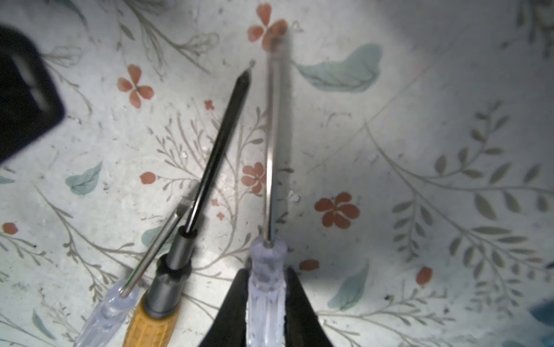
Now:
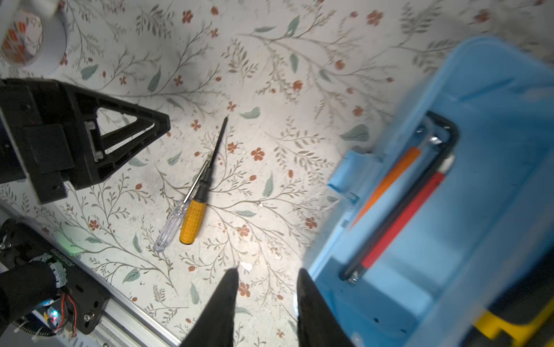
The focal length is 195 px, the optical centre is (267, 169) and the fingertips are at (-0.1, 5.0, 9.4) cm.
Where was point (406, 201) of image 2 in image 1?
out of view
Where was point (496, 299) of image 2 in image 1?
out of view
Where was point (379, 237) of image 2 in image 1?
out of view
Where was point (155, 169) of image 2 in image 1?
[38, 198]
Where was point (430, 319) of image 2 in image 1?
out of view
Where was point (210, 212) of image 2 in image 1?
[191, 311]
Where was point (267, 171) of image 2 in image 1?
[357, 258]
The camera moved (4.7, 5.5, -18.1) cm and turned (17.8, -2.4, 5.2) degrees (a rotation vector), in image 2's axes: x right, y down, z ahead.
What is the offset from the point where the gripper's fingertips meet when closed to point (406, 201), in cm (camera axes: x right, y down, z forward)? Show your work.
Match in image 1: out of view, so can't triangulate
Depth by eye ≈ 21.4 cm
Right of the camera ≈ 15.4 cm
Down from the camera ≈ 3.3 cm
Offset = (right, down, depth) − fingertips = (15.4, 3.3, 21.4) − (-0.1, 5.0, 9.4) = (15.5, -1.7, 12.0) cm
Between the fingers? no
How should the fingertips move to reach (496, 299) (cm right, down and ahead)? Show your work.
Match in image 1: out of view, so can't triangulate
Depth by eye ≈ 13.4 cm
Right of the camera ≈ 15.8 cm
Down from the camera ≈ 8.4 cm
Offset = (right, down, depth) − fingertips = (15.8, 8.4, 13.4) − (-0.1, 5.0, 9.4) = (15.9, 3.4, 4.0) cm
Between the fingers? no
